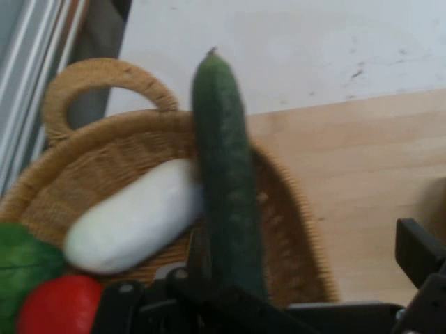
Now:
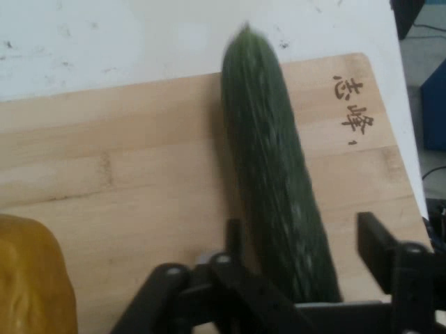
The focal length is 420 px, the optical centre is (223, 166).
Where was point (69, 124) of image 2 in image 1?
out of view
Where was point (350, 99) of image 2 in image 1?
out of view
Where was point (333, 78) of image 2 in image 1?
out of view
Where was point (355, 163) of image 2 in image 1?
out of view
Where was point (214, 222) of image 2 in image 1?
out of view
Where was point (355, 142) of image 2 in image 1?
out of view
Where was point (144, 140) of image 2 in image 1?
out of view
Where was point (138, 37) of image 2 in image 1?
out of view
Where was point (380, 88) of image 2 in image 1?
out of view
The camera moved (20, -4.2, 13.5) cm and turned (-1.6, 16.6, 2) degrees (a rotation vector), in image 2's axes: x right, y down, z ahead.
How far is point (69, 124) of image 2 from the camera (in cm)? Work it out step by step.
In image 1: out of view, so can't triangulate
Depth by eye ≈ 27.0 cm
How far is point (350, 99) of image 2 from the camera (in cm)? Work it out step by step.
In image 1: out of view, so can't triangulate
Depth by eye ≈ 28.6 cm
